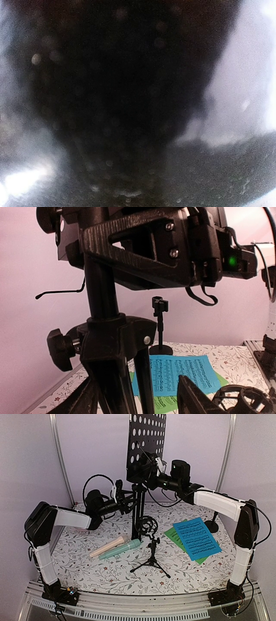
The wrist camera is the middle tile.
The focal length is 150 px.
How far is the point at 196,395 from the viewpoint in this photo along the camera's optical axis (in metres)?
0.065

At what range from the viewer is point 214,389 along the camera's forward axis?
1.220 feet

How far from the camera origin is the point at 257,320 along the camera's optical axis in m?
0.581

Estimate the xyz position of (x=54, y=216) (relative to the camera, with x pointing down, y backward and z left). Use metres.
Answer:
(-0.061, -0.074, 0.055)

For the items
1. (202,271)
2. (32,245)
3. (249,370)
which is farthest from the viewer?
(249,370)

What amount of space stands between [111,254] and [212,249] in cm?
7.2

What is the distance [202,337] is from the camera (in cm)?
69.7

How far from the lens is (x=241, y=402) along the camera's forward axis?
10.4cm

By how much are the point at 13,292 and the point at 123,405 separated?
1.368 feet

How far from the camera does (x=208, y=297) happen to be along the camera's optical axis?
2.111ft

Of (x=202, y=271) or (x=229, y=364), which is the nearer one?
(x=202, y=271)

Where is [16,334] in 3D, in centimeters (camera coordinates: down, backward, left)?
(7.4, -31.6, 34.2)

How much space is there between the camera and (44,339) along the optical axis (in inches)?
16.36

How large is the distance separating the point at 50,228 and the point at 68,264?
1.603 feet

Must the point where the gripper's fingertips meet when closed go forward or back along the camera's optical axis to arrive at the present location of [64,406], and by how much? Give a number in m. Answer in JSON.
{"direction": "back", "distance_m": 0.039}

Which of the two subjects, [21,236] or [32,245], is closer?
[21,236]

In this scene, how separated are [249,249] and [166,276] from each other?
0.198m

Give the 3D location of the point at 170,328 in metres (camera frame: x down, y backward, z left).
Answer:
(0.100, -0.742, -0.172)

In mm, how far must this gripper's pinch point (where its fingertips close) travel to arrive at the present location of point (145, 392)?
31

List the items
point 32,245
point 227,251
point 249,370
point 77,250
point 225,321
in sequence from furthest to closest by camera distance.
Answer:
point 225,321
point 249,370
point 32,245
point 227,251
point 77,250

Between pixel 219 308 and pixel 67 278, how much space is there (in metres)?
0.687

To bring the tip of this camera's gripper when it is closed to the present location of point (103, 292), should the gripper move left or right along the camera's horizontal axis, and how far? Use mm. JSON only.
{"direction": "left", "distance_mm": 19}

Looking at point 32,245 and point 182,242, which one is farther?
point 32,245

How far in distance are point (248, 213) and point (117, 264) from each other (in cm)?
79.2

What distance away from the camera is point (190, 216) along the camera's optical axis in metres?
0.096

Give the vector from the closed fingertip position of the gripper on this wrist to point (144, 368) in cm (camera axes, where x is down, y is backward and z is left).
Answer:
(-0.4, -1.5, -0.6)

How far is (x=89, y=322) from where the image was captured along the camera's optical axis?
3.33 inches
